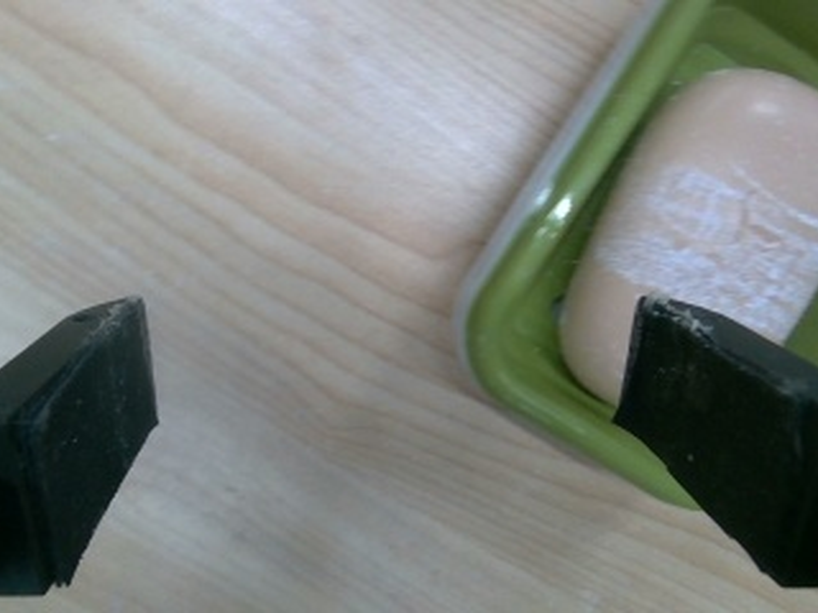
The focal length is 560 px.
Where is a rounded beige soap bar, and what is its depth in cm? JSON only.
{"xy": [717, 236], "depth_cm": 13.6}
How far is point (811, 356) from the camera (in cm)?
15.1
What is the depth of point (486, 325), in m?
0.129
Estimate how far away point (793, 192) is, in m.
0.135
